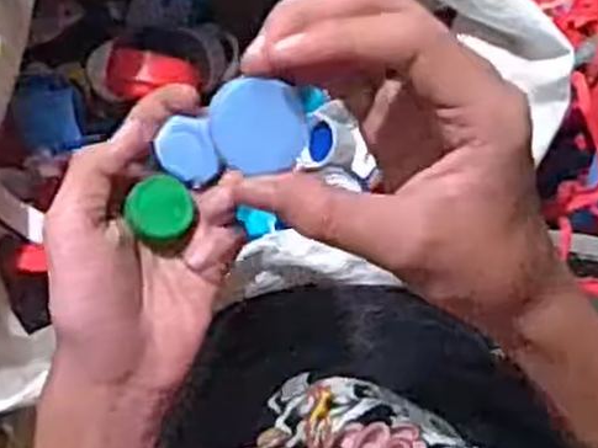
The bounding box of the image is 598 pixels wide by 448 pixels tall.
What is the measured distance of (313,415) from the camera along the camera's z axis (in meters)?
0.512

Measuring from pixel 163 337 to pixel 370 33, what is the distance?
0.194m

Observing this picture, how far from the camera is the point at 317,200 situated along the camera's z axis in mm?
314

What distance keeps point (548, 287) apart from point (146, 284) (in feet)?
0.608

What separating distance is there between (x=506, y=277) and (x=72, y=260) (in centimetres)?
18.6

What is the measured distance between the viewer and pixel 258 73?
0.305 meters

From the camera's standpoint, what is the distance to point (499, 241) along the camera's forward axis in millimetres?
330

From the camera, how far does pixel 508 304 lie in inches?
13.66

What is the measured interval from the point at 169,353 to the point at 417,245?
0.529 feet

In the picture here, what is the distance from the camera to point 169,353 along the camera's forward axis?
438mm

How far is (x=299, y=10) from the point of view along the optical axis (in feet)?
1.030

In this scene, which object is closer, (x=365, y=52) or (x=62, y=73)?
(x=365, y=52)

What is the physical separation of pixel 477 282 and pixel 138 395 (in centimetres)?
17.9

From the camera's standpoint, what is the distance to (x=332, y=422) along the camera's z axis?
1.634 ft

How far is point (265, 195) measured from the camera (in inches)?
12.34

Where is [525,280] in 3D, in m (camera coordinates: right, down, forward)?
(0.081, 0.020, 0.345)

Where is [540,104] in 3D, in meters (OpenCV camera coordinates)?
(0.153, -0.076, 0.616)

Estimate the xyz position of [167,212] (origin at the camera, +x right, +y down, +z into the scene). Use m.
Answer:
(-0.059, -0.005, 0.440)

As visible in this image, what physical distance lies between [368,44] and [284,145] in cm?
4.2
